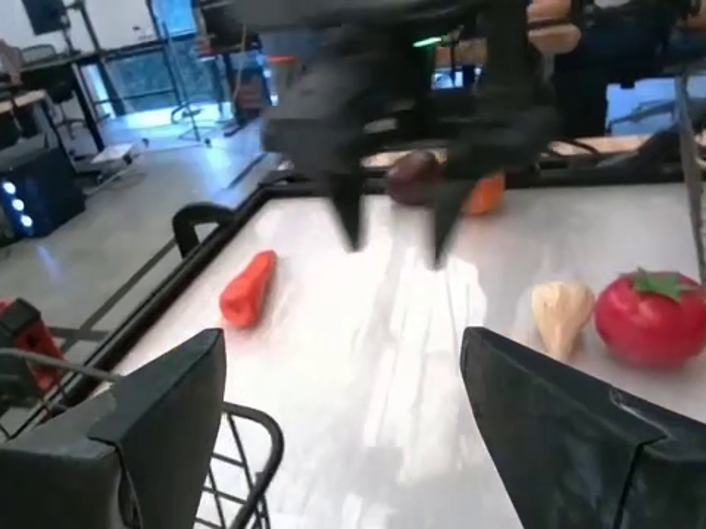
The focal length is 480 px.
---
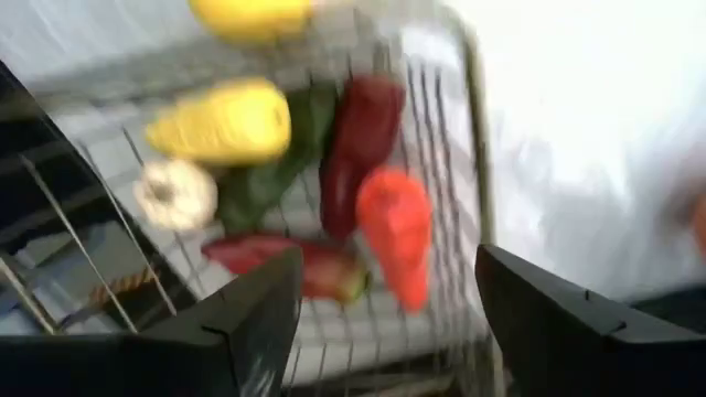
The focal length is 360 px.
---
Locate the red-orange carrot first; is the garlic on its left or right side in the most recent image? Left
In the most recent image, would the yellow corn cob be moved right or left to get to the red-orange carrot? Right
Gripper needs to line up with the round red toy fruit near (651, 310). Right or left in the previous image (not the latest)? Right
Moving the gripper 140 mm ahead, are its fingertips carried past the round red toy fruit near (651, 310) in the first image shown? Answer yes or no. No
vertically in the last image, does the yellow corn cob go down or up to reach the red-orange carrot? Down
